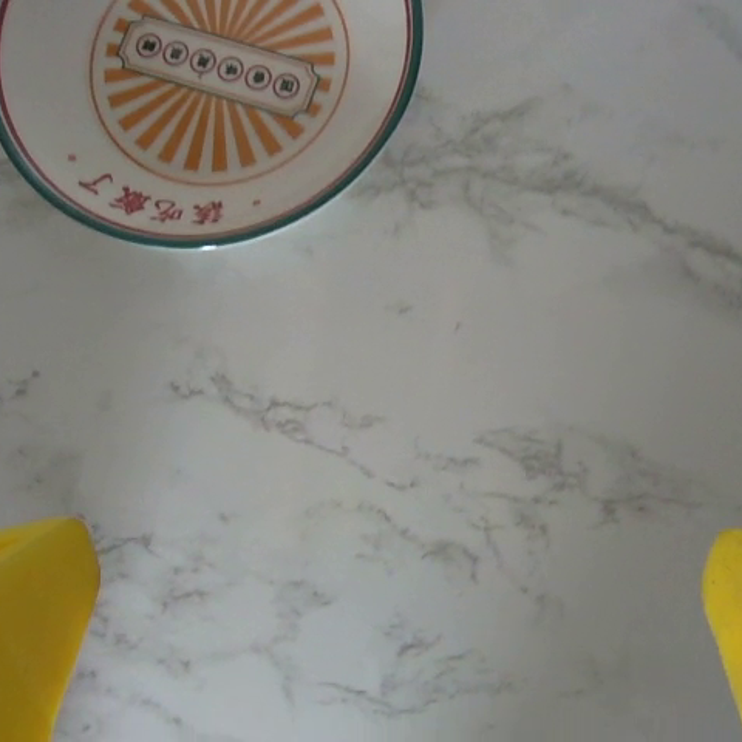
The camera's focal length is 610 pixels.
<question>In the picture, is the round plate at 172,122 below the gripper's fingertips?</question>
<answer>No.</answer>
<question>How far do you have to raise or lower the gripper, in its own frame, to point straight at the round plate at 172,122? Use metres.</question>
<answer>The gripper should go 0.034 m up.</answer>
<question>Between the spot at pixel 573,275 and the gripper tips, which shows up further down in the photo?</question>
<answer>In the photo, the gripper tips appear further down.</answer>
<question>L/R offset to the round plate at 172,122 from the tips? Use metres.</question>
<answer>Looks like 0.110 m to the left.</answer>
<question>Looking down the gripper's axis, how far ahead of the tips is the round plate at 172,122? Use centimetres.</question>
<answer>23.3 cm from the fingertips.</answer>
